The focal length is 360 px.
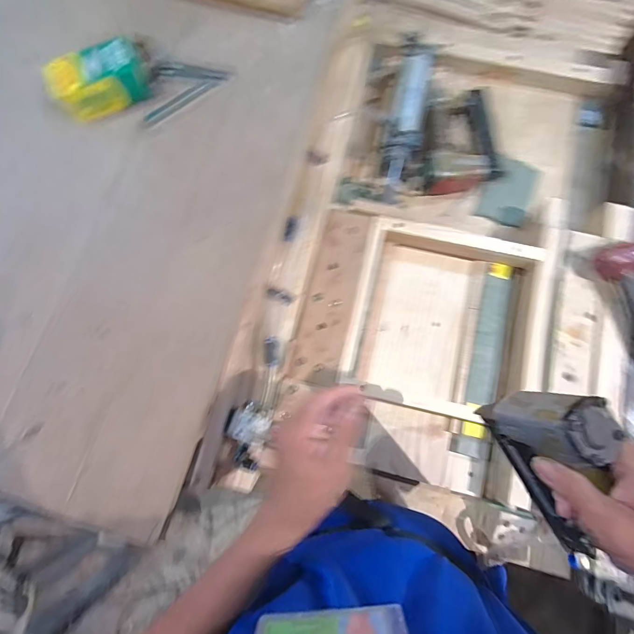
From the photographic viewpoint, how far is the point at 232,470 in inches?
19.88

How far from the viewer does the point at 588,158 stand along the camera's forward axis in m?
0.69

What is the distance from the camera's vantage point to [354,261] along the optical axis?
0.58m

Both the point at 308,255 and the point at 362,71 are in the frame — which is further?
the point at 362,71

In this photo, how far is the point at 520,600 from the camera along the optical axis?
1.26 metres

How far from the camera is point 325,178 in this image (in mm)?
602

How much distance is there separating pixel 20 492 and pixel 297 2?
0.79 m

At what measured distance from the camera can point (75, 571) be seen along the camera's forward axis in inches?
43.76

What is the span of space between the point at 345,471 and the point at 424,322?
337 millimetres

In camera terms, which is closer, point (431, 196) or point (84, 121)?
point (84, 121)

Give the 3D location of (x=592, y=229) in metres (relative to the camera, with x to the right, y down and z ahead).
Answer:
(0.502, -0.160, 0.658)

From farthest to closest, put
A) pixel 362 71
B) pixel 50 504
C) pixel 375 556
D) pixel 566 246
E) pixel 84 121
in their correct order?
1. pixel 362 71
2. pixel 566 246
3. pixel 84 121
4. pixel 50 504
5. pixel 375 556

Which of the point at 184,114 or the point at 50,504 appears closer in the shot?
the point at 50,504

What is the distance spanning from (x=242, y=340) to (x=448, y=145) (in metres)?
0.52

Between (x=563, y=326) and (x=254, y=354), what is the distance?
18.51 inches

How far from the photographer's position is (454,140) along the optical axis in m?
0.69

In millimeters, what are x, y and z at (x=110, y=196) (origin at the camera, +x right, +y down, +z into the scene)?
(-292, -171, 510)

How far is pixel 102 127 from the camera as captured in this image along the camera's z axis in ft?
1.72

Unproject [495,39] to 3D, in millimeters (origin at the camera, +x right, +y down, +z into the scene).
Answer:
(356, -555, 721)

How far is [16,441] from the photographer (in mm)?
451

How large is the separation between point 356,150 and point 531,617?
63.14 inches

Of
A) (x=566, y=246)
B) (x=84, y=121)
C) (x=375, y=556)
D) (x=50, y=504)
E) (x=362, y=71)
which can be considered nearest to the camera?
(x=375, y=556)

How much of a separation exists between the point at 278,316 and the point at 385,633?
388 mm
